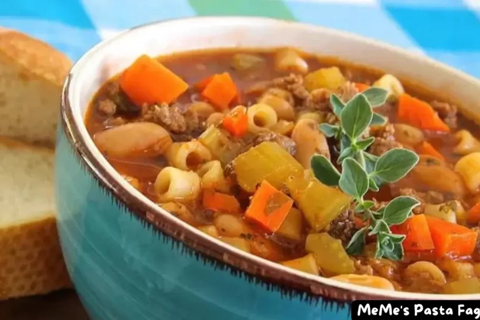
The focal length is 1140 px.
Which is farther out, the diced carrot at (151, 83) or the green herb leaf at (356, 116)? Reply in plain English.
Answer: Ranking the diced carrot at (151, 83) and the green herb leaf at (356, 116) by depth, the farther comes out as the diced carrot.
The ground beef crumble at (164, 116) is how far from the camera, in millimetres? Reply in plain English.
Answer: The range from the camera to the ground beef crumble at (164, 116) is 284 mm.
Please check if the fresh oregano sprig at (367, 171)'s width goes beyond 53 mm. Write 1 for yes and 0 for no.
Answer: 0
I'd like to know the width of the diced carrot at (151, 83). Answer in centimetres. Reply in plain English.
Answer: The width across the diced carrot at (151, 83) works out to 1.1 cm.
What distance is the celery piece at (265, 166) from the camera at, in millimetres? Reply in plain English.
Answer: Relative to the camera, the celery piece at (265, 166) sits at a depth of 263 mm.
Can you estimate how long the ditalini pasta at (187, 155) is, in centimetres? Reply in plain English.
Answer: Measured end to end, the ditalini pasta at (187, 155) is approximately 1.1 cm.
